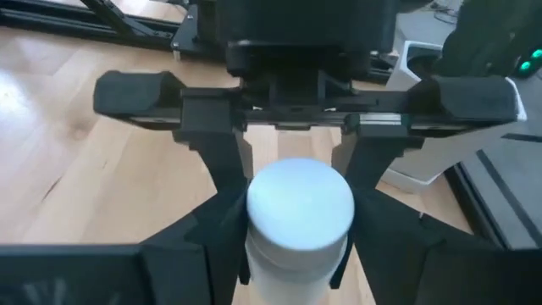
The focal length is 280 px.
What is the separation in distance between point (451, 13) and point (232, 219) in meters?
4.240

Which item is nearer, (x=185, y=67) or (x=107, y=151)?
(x=107, y=151)

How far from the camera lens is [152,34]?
463mm

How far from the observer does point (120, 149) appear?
1.077 feet

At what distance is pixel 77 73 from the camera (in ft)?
1.328

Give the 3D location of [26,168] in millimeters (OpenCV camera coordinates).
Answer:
(-261, 17, 292)

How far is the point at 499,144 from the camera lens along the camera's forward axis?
198.0 cm

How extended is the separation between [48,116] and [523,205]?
87.46 inches

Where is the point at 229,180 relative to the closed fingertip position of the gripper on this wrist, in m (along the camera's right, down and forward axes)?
(-0.030, -0.005, 0.023)

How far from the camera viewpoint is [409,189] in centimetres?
35.3

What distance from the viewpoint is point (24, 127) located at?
326mm

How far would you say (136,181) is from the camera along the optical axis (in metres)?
0.304

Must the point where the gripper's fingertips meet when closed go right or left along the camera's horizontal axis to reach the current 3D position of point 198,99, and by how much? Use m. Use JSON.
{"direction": "left", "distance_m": 0.042}

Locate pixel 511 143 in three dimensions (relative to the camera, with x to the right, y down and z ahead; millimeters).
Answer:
(1786, -63, 2008)

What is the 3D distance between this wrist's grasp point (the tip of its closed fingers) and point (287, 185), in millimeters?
14

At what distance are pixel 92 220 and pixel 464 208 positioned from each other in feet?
1.416

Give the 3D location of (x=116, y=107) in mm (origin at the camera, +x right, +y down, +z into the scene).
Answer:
(-65, -19, 116)

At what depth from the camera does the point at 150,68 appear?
44.1 centimetres

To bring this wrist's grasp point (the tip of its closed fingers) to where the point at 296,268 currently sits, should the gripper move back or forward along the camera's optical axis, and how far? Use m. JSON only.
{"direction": "back", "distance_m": 0.017}

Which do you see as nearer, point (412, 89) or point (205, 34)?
point (412, 89)

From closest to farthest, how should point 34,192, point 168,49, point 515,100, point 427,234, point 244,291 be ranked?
point 427,234 < point 515,100 < point 244,291 < point 34,192 < point 168,49

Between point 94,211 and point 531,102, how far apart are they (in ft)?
11.074

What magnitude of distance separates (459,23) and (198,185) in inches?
12.20

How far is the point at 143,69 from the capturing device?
0.436 m

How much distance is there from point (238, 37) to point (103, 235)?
0.844 ft

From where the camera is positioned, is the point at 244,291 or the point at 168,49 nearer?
the point at 244,291

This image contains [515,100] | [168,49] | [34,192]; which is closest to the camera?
[515,100]
